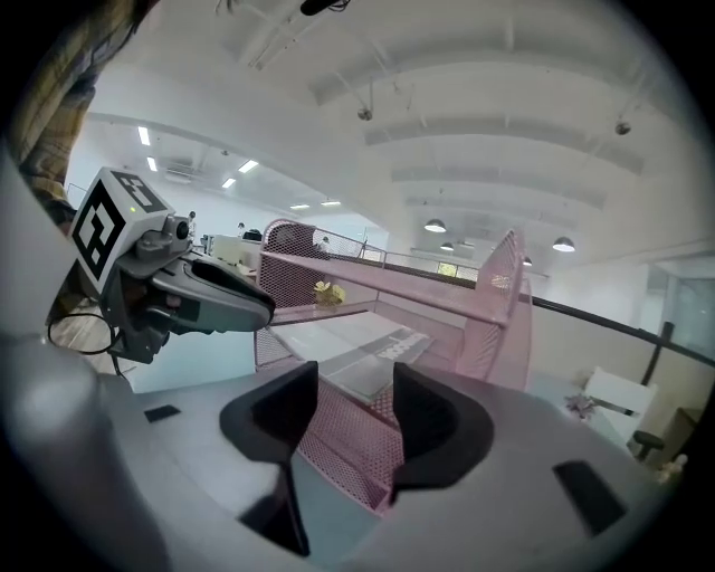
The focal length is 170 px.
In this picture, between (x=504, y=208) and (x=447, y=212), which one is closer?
(x=504, y=208)

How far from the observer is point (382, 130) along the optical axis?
8.286 feet

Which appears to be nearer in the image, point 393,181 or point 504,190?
point 504,190

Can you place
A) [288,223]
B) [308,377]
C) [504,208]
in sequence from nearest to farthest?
[308,377], [288,223], [504,208]

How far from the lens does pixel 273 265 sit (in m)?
0.195

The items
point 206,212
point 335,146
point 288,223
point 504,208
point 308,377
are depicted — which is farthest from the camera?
point 206,212

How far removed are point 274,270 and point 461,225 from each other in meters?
5.630

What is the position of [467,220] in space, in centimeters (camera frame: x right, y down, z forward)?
(314.0, -176.7, 421.2)

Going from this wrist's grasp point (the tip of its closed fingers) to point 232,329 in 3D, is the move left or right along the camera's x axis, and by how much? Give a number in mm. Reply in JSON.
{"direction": "left", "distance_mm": 97}

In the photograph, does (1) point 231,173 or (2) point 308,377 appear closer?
(2) point 308,377

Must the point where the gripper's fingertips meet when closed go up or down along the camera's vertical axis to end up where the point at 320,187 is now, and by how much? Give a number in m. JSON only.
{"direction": "up", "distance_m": 1.877}

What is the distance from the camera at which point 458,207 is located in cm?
390.1

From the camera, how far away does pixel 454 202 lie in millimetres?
3838

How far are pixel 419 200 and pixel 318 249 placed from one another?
15.843 feet

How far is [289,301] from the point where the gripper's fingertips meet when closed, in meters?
0.149

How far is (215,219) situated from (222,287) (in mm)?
6247

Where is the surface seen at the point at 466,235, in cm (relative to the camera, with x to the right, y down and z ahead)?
(349.1, -151.6, 481.6)

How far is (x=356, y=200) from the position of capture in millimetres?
3675

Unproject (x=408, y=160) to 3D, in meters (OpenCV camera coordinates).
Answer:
(1.082, -2.630, 3.111)

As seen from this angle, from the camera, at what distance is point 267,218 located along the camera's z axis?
5.273m

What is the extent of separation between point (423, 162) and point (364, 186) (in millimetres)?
1403

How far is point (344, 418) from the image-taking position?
0.148 meters

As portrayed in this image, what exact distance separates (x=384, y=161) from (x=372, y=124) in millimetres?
1007

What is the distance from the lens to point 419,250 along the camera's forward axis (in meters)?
5.765

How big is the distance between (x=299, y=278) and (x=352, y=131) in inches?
144.25

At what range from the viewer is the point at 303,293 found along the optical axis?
0.242m

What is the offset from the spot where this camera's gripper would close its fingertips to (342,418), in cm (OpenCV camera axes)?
(-0.9, 8.9, 4.1)
